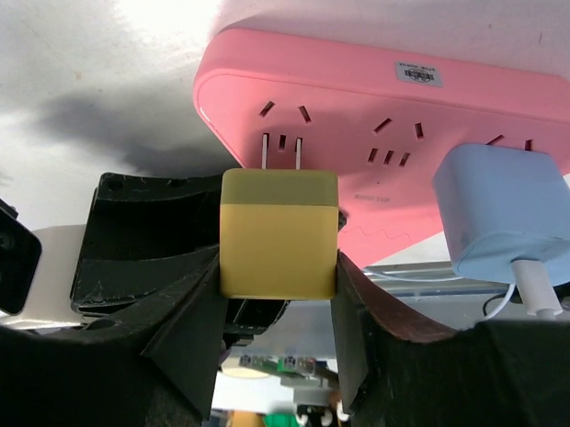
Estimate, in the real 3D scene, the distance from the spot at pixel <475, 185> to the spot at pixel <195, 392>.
Measured point to point, the spot at pixel <475, 185> and the spot at pixel <195, 392> are 10.9 cm apart.
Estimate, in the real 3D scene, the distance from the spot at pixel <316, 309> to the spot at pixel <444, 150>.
The spot at pixel <316, 309> and the spot at pixel <444, 150> are 35.8 cm apart.
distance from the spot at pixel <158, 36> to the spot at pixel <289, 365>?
Measured in 3D, the distance from the spot at pixel <158, 36> to the spot at pixel <289, 365> is 86.5 cm.
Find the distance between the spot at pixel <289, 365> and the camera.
Measured from the camera, the spot at pixel <289, 365> is 88.3 cm away.
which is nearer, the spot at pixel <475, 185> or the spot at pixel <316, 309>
Comparing how far the spot at pixel <475, 185> and the spot at pixel <316, 309> are from the camera, the nearer is the spot at pixel <475, 185>.
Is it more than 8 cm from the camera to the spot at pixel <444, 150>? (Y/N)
Y
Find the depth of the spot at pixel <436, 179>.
As far as I can tell, the spot at pixel <436, 179> is 14.6 cm from the camera.
